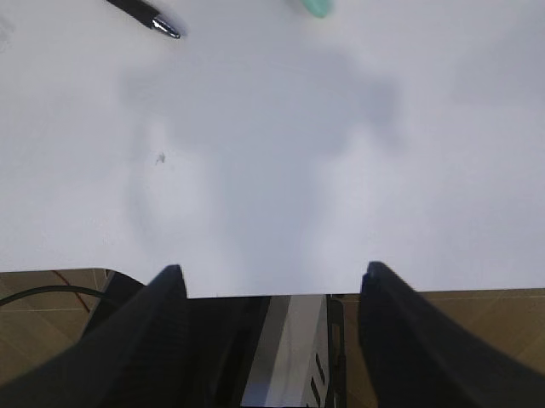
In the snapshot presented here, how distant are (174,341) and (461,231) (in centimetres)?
19.9

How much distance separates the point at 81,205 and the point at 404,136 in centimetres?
21.4

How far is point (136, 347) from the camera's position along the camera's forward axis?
0.264 feet

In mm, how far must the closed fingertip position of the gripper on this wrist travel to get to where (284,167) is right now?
142

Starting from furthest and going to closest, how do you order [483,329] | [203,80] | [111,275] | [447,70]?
[483,329], [111,275], [203,80], [447,70]

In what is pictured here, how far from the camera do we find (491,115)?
0.235 metres

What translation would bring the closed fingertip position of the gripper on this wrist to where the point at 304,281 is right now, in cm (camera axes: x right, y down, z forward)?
(2.1, 3.5, 15.0)

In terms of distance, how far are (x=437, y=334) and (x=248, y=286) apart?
8.13 inches

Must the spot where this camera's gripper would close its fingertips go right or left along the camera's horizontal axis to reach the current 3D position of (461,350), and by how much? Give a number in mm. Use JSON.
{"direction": "right", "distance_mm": 34}

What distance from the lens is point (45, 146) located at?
279mm

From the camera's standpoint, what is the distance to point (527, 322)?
1.044 meters

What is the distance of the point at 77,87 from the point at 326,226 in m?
0.181

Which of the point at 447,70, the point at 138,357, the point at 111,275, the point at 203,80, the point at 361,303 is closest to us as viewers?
the point at 138,357

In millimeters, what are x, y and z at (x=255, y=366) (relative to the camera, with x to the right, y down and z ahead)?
(-31, 288, 675)

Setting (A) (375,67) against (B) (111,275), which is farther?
(B) (111,275)

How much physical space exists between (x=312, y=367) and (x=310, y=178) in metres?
0.657

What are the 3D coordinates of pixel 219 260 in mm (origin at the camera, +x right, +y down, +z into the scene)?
(-37, 48, 277)

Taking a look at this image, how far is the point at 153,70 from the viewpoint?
25.8 centimetres

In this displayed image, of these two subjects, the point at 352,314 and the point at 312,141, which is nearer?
the point at 312,141

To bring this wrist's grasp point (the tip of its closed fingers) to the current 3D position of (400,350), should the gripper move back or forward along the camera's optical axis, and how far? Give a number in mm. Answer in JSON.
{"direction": "back", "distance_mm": 33}

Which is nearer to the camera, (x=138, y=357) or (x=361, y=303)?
(x=138, y=357)

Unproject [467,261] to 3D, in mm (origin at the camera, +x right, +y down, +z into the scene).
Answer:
(116, 44, 253)

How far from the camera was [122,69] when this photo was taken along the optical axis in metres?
0.261

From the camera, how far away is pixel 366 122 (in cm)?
24.5

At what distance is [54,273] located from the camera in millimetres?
1217

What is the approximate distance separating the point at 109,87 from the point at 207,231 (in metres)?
0.110

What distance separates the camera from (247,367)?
25.90 inches
